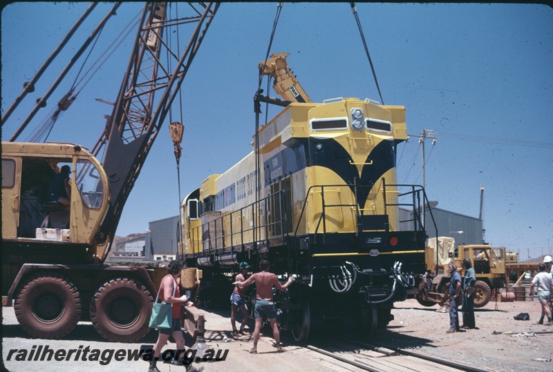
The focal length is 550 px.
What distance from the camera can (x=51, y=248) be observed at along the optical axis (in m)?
10.7

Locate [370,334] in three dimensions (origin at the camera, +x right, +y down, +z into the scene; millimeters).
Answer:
(1900, 2993, 10977)

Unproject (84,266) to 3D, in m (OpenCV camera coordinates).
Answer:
(-3.69, 1.54, 10.48)

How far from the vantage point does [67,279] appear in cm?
1033

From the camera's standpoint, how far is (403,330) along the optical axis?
42.7 feet

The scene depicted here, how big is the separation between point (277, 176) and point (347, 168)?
7.38 ft

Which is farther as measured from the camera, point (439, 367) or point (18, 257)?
point (18, 257)

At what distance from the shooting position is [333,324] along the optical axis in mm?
11867

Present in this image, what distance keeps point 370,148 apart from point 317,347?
406cm

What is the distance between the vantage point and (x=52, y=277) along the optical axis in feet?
33.7

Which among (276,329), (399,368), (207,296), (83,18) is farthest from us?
(207,296)

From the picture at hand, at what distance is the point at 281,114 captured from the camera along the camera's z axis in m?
11.5

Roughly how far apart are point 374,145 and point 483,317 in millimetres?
8589

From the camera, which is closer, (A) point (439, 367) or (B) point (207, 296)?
(A) point (439, 367)

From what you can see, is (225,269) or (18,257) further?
(225,269)

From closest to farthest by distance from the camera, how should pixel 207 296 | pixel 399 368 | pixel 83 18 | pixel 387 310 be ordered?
pixel 399 368 < pixel 387 310 < pixel 83 18 < pixel 207 296

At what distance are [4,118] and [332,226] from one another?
36.1ft

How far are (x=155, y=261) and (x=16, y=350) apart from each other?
4133cm

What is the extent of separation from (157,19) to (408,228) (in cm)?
1926

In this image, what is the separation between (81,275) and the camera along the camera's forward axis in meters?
10.6

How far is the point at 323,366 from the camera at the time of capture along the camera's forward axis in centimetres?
852

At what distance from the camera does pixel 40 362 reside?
28.0ft

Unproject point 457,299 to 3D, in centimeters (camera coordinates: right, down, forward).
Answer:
(428, 269, 1286)
